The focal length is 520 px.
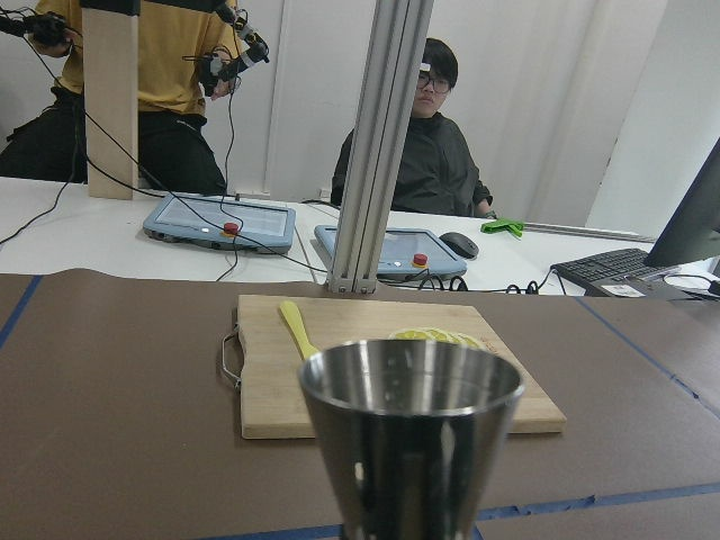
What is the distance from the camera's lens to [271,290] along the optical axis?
70.2 cm

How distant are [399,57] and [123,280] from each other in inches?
17.25

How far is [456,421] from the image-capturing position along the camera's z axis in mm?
125

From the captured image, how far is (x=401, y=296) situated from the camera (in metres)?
0.750

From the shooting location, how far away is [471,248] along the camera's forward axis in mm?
1270

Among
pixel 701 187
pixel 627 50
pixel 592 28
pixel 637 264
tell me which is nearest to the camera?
pixel 701 187

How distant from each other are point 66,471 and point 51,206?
870 mm

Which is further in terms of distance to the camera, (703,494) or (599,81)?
(599,81)

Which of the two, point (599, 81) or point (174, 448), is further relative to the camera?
point (599, 81)

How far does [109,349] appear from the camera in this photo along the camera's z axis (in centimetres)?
53.8

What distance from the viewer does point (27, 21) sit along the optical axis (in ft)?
3.949

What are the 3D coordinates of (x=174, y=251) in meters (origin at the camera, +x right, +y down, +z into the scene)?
(-0.358, -0.041, 1.007)

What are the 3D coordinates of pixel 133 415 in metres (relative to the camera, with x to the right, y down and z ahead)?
(-0.200, 0.126, 0.461)

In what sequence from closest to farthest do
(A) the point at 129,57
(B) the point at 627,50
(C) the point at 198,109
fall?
(A) the point at 129,57 → (C) the point at 198,109 → (B) the point at 627,50

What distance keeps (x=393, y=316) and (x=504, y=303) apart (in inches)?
9.09

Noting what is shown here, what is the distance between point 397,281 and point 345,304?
1.236 feet

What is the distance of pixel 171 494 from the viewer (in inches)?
15.52

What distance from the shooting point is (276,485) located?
420 millimetres

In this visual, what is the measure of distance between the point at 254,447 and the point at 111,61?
96.7 centimetres

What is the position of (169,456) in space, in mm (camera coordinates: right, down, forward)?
(-156, 150, 427)

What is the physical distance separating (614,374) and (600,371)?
0.020 m

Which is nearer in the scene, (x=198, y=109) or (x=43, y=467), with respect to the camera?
(x=43, y=467)

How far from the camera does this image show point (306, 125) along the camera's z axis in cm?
254.8
